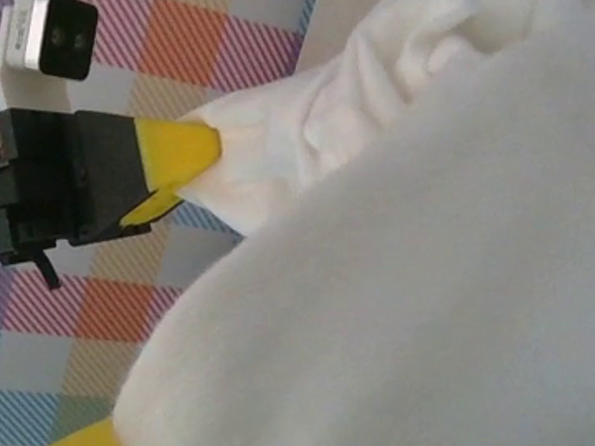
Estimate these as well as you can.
Along the viewing direction, how far away is the spot at (154, 151)?
Options: 28 cm | 120 cm | 246 cm | 58 cm
Answer: 28 cm
Looking at this photo, would you say the spot at (257, 319) is nearer to the camera than the spot at (27, 63)?
Options: No | Yes
Answer: Yes
Distance from camera to the spot at (214, 233) minus distance to the spot at (260, 331): what is it?
Options: 36 cm | 73 cm
Answer: 73 cm
distance camera the t-shirt located at (480, 326)
Options: 32 cm | 17 cm | 61 cm | 9 cm
Answer: 9 cm
Depth estimate for the spot at (400, 441), please.
Options: 36 cm | 8 cm | 17 cm
Answer: 8 cm
